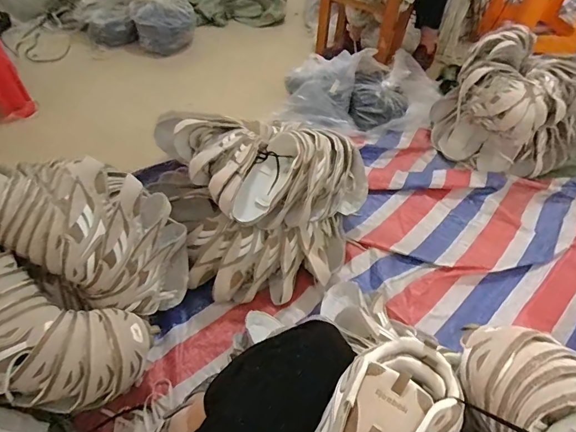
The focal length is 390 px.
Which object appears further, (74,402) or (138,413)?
(138,413)

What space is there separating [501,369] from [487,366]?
0.055 ft

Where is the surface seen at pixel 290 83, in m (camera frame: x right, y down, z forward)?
(0.009, -0.452, 1.343)

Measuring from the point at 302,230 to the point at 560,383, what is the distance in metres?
0.572

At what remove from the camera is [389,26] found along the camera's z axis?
143.0 centimetres

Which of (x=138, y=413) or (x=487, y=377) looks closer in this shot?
(x=487, y=377)

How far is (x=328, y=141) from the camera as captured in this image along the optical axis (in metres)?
0.929

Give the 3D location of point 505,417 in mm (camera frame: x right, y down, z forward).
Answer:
(239, 222, 424)

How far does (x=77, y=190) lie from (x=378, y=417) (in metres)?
0.661

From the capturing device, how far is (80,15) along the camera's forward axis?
1.589 meters

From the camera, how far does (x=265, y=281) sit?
3.100 feet

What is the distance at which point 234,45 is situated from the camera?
6.309ft

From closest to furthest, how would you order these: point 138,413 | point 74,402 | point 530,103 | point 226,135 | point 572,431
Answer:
point 572,431
point 74,402
point 138,413
point 226,135
point 530,103

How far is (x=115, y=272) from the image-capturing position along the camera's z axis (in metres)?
0.731

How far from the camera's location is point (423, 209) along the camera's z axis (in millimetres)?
1177

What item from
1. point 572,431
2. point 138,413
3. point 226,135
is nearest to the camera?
point 572,431

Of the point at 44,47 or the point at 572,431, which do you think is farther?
the point at 44,47

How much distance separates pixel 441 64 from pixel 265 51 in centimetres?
85.7

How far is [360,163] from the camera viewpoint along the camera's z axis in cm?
100.8

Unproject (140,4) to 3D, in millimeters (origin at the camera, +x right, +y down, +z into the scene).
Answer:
(-591, -846, 1580)

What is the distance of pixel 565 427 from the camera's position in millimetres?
448

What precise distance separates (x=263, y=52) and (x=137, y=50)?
64.6 cm

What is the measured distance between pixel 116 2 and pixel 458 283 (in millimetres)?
1650
